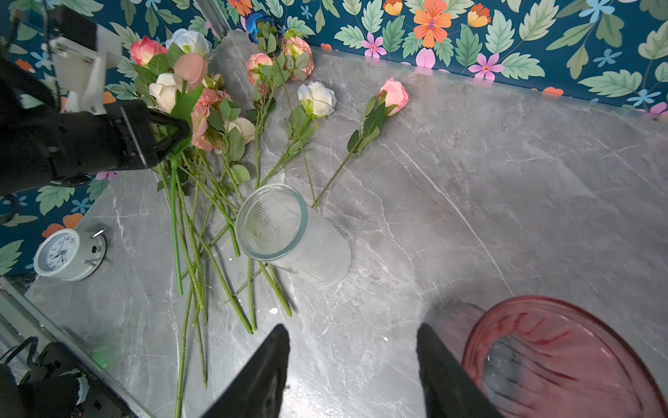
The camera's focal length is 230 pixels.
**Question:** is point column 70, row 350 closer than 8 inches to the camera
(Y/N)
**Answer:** N

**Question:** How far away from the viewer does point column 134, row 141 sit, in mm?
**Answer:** 246

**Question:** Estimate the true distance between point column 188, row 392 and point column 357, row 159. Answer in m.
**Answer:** 0.44

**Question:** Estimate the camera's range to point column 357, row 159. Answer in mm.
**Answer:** 448

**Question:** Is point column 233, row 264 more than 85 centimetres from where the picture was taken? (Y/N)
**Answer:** N

